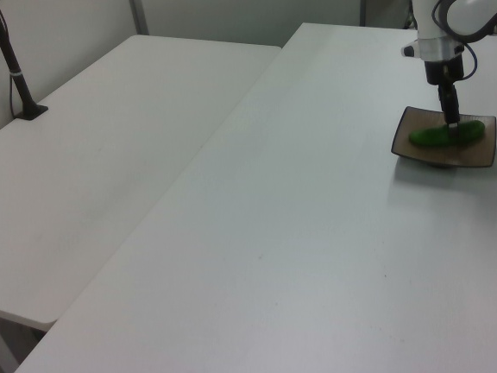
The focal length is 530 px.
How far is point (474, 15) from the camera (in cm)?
90.1
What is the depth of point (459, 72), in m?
1.081
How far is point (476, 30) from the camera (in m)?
0.915
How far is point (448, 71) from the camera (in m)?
1.073
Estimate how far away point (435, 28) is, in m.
1.035
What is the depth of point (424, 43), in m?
1.063
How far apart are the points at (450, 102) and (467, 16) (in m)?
0.209
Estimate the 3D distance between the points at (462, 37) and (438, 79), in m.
0.159
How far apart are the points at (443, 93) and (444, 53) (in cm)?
8.8
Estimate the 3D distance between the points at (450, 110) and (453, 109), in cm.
0.5
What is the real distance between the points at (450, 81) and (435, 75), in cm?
3.4
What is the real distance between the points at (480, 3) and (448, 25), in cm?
6.4
